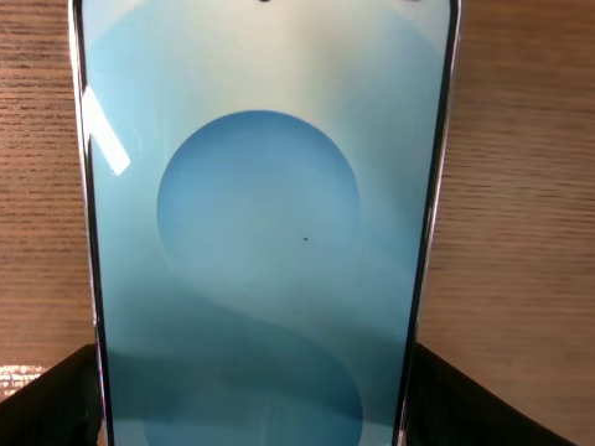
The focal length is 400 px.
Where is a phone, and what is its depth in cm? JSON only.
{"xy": [262, 103], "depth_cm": 7.9}
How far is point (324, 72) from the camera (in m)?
0.08
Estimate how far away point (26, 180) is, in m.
0.12
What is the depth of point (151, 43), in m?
0.08
